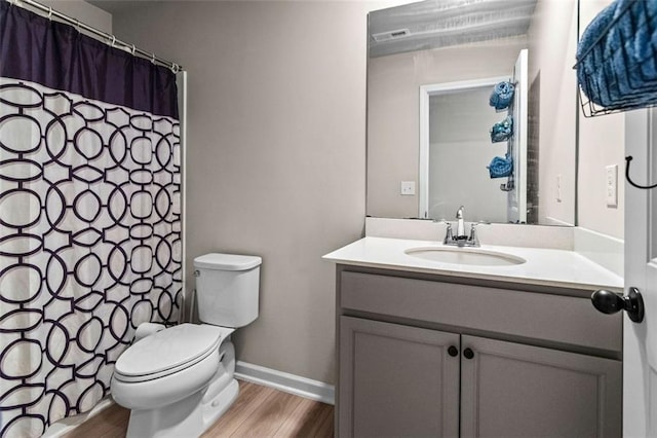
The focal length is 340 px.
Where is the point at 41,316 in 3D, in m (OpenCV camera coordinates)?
(-1.21, 0.41, 1.45)

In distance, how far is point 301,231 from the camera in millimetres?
1919

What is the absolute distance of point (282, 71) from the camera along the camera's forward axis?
6.29ft

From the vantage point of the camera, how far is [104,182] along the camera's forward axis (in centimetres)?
172

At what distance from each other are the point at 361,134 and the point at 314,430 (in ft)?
4.80

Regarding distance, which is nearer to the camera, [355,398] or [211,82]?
[355,398]

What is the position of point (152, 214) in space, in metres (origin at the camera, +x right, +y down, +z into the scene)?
(-1.02, -0.03, 2.00)

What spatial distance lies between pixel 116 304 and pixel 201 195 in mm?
767

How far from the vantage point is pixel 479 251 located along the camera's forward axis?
4.70 ft

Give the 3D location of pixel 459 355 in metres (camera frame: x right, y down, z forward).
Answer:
(0.42, 0.44, 1.11)

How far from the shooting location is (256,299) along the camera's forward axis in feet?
6.49

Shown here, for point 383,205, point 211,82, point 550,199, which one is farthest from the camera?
point 211,82

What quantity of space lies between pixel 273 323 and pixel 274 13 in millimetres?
1750

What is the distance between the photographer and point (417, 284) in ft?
3.83

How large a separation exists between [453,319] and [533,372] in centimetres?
26

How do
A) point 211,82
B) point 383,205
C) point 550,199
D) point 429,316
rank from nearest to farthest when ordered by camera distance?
point 429,316 → point 550,199 → point 383,205 → point 211,82

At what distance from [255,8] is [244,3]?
0.08 metres

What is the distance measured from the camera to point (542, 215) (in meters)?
1.47

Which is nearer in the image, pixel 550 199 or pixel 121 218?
pixel 550 199

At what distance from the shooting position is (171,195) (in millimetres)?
2135

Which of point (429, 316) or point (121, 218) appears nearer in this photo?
point (429, 316)

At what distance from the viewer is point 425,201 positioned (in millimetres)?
1665

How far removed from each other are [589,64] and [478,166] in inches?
36.1
